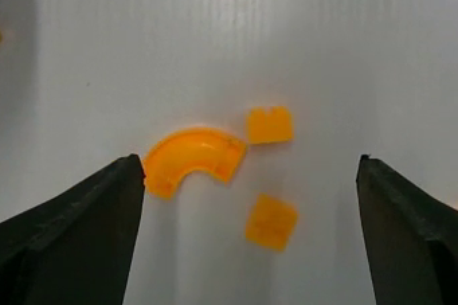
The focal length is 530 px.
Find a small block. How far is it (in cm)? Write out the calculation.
Location: (271, 223)
Edge pixels: (261, 245), (281, 202)
Apparent span = √((281 - 261)² + (245 - 202)²) = 47 px
Real span ≈ 1.8 cm
Distance = focal length × real span / apparent span = 530 × 1.8 / 47 = 20.3 cm
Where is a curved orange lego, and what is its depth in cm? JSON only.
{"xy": [211, 152], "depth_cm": 19.5}
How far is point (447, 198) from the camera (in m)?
0.20
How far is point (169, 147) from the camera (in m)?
0.20
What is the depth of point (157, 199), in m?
0.20
